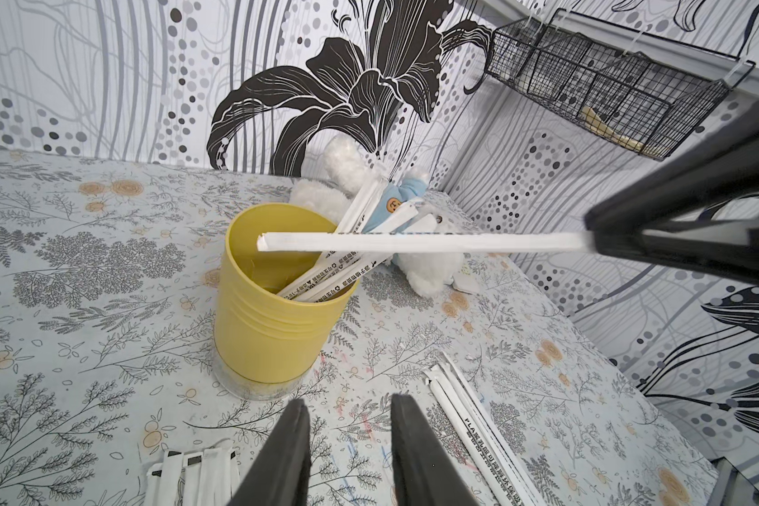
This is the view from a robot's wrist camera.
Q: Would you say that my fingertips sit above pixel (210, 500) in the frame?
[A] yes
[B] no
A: [A] yes
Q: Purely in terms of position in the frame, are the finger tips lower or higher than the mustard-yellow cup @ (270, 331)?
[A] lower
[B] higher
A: [A] lower
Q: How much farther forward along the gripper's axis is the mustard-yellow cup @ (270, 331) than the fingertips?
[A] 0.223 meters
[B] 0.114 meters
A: [B] 0.114 meters
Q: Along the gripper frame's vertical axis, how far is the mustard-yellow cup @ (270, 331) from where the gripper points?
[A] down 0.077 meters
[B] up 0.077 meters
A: [A] down 0.077 meters
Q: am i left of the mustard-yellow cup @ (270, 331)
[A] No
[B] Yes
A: [A] No
